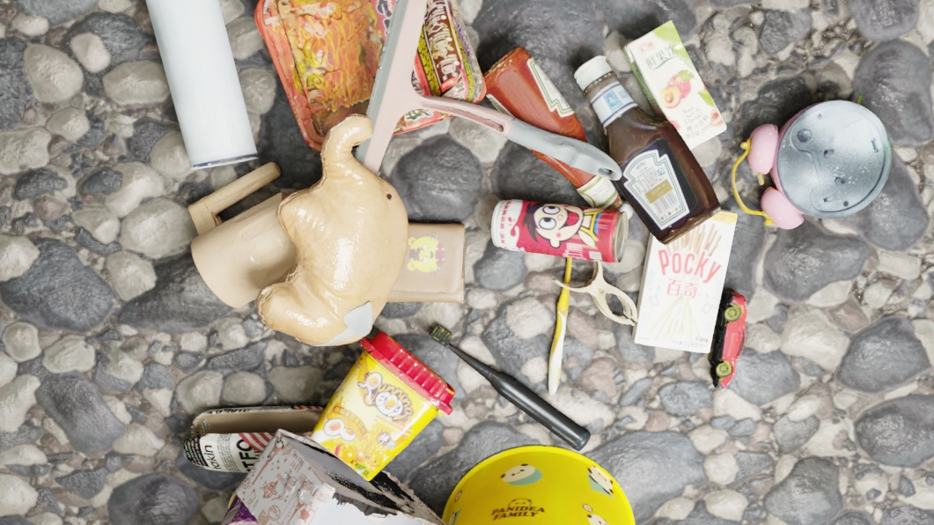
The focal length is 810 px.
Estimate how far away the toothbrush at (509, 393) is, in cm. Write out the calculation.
Opposite edges: (428, 330), (587, 444)
Actual span parallel to the image plane ≈ 21.6 cm
Apparent span = √((587 − 428)² + (444 − 330)²) = 196 px
Distance from the camera = focal length × actual span / apparent span = 810 × 21.6 / 196 = 89.3 cm
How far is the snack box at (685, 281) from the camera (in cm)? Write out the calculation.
Opposite edges: (722, 210), (694, 353)
Actual span parallel to the image plane ≈ 15.7 cm
Apparent span = √((722 − 694)² + (353 − 210)²) = 146 px
Distance from the camera = focal length × actual span / apparent span = 810 × 15.7 / 146 = 87.1 cm
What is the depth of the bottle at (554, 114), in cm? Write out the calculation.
Opposite edges: (496, 62), (618, 208)
Actual span parallel to the image plane ≈ 19.4 cm
Apparent span = √((618 − 496)² + (208 − 62)²) = 190 px
Distance from the camera = focal length × actual span / apparent span = 810 × 19.4 / 190 = 82.7 cm
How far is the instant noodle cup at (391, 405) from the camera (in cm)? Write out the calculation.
Opposite edges: (417, 357), (337, 458)
Actual span parallel to the image plane ≈ 13.3 cm
Apparent span = √((417 − 337)² + (458 − 357)²) = 129 px
Distance from the camera = focal length × actual span / apparent span = 810 × 13.3 / 129 = 83.5 cm
